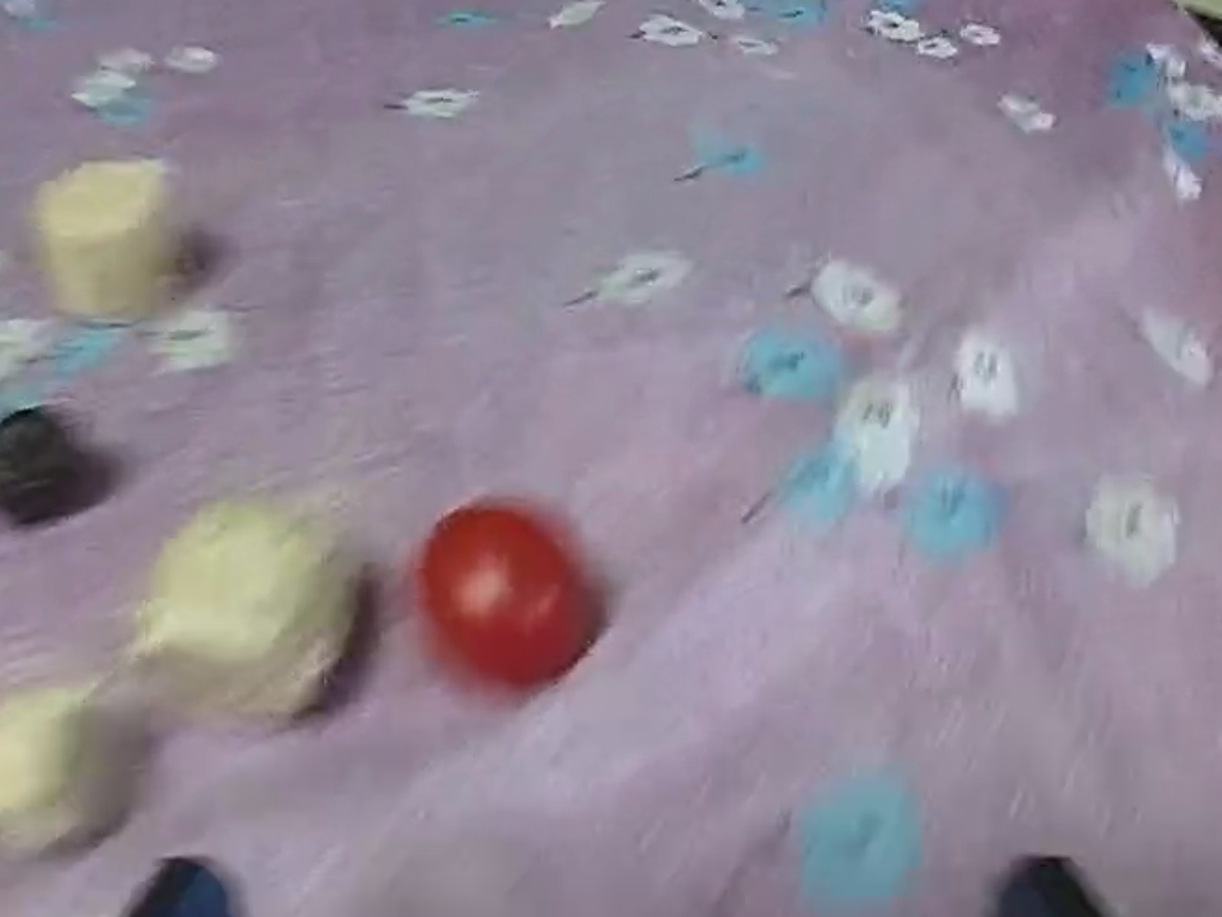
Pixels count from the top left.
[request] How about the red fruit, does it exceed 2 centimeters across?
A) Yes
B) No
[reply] A
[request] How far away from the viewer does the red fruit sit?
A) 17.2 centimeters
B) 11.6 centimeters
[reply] A
